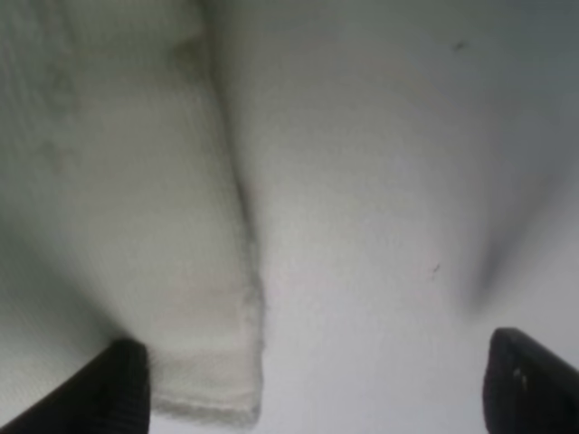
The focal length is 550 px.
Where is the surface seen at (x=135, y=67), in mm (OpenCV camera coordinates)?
(-24, -23, 88)

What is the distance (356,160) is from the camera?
0.336ft

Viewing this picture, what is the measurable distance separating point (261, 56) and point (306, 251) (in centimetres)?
4.2

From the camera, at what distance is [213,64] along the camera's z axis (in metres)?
0.089

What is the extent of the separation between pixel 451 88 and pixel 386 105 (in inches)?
0.46

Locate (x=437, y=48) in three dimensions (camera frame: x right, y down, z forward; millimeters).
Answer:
(25, -28, 92)

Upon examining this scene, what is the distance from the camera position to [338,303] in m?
0.123

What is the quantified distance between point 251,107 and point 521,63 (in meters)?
0.047

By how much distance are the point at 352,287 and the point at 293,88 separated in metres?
0.048

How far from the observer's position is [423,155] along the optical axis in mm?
104

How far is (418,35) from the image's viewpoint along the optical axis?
3.55 inches

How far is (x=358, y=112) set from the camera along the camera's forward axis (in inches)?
3.81

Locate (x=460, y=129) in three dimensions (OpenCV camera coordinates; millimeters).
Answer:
(31, -16, 101)

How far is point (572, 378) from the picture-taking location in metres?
0.089

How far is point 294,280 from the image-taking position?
0.387 feet

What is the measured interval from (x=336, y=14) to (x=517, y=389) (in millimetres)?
72

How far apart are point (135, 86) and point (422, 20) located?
4.7 centimetres

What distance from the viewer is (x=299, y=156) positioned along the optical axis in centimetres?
10.1
